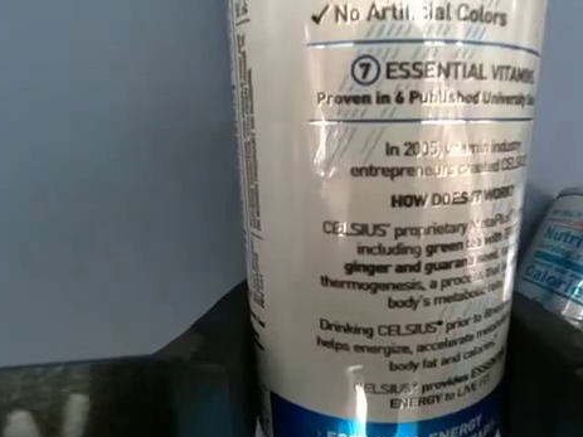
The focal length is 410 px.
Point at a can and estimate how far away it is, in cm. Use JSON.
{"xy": [388, 215], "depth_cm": 6.2}
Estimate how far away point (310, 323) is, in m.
0.069
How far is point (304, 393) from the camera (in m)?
0.073
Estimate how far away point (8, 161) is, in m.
0.093
